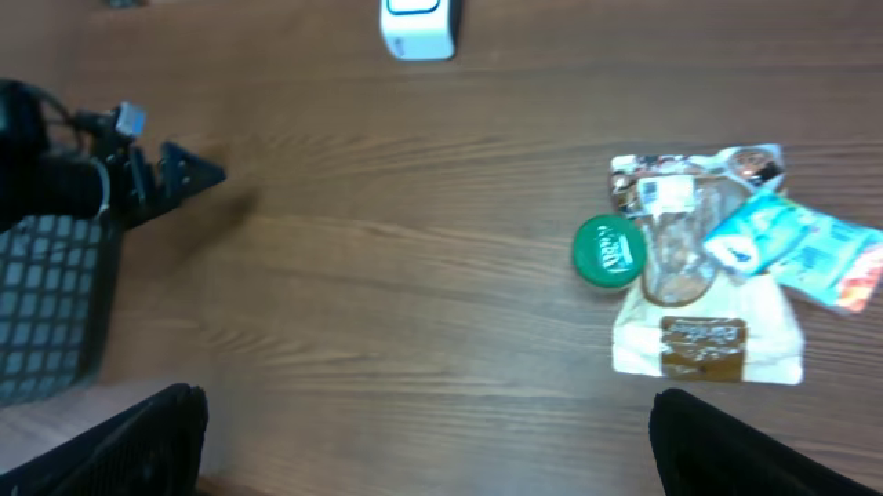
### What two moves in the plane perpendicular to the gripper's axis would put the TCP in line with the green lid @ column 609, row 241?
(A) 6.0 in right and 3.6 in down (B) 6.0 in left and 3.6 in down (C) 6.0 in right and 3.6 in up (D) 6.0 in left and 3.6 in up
(A)

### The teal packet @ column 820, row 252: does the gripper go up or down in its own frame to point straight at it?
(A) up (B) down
(B)

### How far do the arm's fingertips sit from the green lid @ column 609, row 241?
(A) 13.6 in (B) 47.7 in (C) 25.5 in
(A)

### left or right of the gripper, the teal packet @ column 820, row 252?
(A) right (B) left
(A)

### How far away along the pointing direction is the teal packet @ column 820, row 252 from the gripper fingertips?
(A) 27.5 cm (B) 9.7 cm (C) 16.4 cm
(A)

